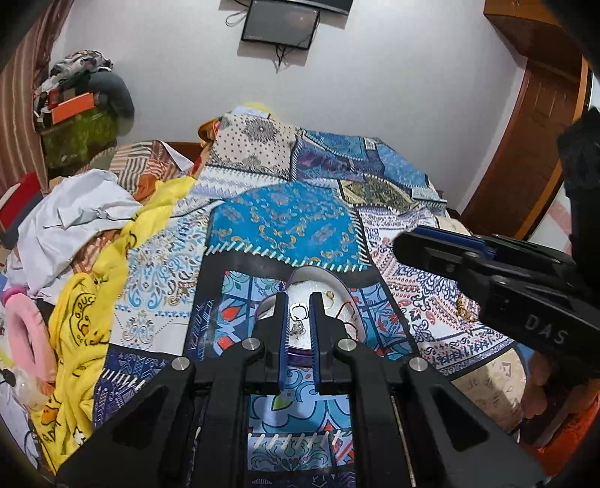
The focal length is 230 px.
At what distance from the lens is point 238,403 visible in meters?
0.05

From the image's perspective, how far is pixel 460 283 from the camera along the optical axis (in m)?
0.08

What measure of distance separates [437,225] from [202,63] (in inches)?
57.77

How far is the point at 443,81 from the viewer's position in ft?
3.73

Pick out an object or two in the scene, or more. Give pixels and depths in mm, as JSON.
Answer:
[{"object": "patchwork bedspread", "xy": [285, 222], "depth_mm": 330}, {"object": "small silver earring", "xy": [299, 315], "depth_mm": 204}]

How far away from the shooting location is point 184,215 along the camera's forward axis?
36.6cm

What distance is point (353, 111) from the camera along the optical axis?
52.30 inches

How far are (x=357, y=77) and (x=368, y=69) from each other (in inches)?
3.88

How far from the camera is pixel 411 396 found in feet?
0.18

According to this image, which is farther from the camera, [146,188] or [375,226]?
[146,188]

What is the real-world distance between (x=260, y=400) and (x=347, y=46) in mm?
1603

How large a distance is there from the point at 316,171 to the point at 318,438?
25.11 inches

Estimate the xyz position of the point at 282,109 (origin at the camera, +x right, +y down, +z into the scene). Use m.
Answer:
(-0.113, -0.841, 1.281)

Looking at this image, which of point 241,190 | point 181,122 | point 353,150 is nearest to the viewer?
point 241,190

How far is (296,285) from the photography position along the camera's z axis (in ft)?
0.77

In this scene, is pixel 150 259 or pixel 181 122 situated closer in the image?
pixel 150 259

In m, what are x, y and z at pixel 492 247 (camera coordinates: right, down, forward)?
(0.128, 0.003, 0.114)

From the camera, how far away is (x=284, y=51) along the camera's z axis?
3.293 feet
